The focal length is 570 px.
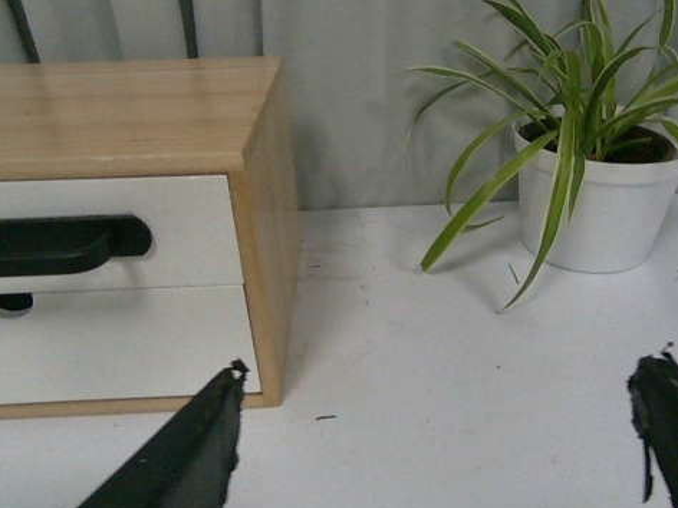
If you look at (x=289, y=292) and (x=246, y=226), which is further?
(x=289, y=292)

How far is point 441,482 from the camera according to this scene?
1.247 feet

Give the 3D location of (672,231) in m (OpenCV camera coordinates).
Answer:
(0.380, -0.025, 0.630)

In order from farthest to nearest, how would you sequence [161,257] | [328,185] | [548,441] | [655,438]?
1. [328,185]
2. [548,441]
3. [161,257]
4. [655,438]

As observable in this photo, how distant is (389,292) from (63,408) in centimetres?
29.9

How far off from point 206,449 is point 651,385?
7.1cm

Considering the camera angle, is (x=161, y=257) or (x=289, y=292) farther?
(x=289, y=292)

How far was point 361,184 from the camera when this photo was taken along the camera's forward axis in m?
0.699

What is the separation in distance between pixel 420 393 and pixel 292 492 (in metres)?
0.126

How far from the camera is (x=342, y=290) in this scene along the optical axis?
0.576 m

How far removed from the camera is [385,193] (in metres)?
0.705

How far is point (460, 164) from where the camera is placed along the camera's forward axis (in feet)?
1.901

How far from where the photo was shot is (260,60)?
1.781 feet

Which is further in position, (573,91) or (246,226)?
(573,91)

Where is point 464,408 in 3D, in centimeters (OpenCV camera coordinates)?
(9.6, 11.8, 43.5)

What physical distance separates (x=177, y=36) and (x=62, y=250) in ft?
1.062

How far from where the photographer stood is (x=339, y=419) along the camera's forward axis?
433 mm

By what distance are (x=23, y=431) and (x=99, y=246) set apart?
194 millimetres

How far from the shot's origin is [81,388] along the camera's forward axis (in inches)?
16.91

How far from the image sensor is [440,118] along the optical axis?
2.108 ft

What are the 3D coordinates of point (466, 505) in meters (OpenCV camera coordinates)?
(0.082, 0.162, 0.365)

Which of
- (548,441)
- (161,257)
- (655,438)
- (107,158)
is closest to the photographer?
(655,438)

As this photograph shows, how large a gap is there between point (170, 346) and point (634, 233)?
43.3cm
